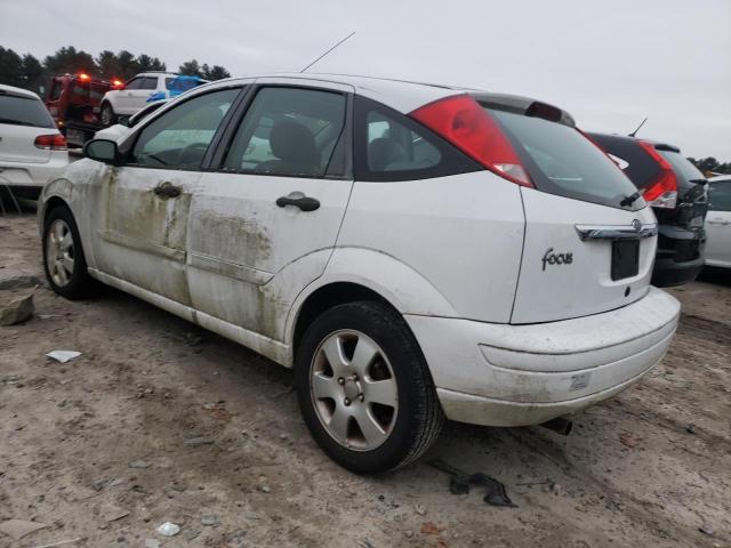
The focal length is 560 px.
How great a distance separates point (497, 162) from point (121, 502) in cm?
192

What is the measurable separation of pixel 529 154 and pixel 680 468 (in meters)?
1.82

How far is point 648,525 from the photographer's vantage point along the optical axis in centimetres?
230

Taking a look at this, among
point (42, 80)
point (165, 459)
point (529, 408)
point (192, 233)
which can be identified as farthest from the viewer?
point (42, 80)

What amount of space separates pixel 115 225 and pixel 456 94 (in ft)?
7.84

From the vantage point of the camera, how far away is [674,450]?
9.73 feet

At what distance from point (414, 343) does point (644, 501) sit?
133 centimetres

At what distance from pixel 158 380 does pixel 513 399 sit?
2.07 m

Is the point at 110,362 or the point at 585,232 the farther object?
the point at 110,362

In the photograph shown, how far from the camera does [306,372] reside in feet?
8.29

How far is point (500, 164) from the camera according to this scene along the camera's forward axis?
2.08 m

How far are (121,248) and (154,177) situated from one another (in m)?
0.57

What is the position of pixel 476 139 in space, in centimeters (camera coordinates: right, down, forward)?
(43, -51, 214)

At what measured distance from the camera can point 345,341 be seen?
7.89 ft

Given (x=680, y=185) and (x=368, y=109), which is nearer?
(x=368, y=109)

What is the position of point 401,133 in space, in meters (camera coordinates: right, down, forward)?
(0.15, -0.58, 2.30)

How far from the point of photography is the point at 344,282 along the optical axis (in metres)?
2.34

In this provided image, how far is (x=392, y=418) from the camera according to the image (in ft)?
7.41

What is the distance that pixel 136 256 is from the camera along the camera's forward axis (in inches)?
135

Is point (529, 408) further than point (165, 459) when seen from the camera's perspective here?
No

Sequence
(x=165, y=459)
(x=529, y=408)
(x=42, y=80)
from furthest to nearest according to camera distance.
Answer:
(x=42, y=80)
(x=165, y=459)
(x=529, y=408)

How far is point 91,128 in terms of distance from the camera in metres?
15.7

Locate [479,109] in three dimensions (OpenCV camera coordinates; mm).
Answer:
(456, -662, 2236)
